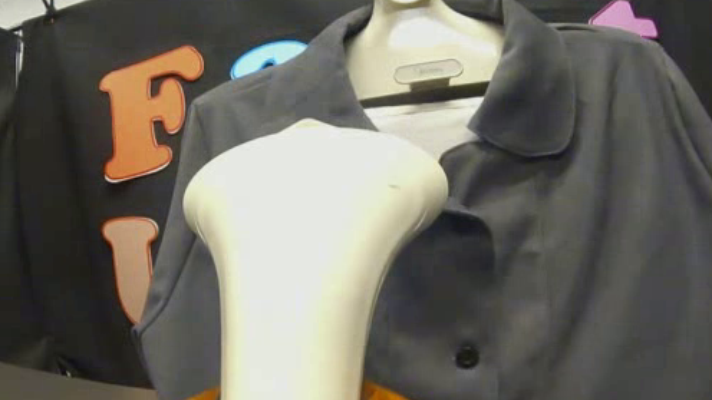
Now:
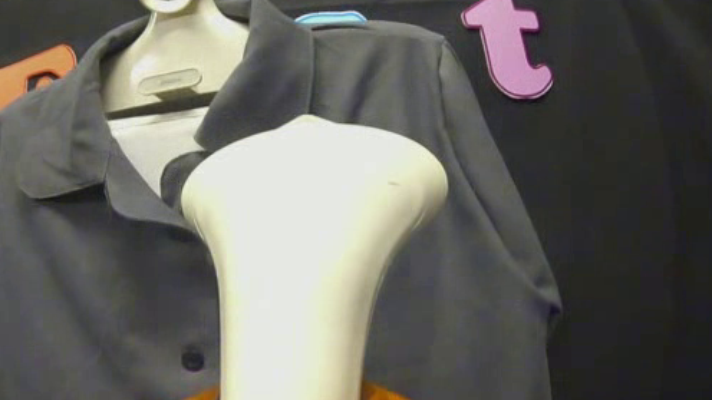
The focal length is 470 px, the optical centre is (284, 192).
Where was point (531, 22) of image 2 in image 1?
[651, 29]
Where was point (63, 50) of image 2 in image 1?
[189, 52]
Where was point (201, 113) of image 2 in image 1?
[467, 105]
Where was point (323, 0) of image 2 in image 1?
hidden
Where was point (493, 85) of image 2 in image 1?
hidden
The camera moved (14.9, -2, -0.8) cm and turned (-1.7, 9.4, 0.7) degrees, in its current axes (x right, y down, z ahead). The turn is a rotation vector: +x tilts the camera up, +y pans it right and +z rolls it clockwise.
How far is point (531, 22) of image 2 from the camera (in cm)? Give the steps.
Same point in image 1: (651, 29)
Lens distortion: too large to triangulate
Depth ≈ 94.7 cm
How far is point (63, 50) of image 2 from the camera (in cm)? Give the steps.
Same point in image 1: (189, 52)
Lens distortion: too large to triangulate
Depth ≈ 105.7 cm
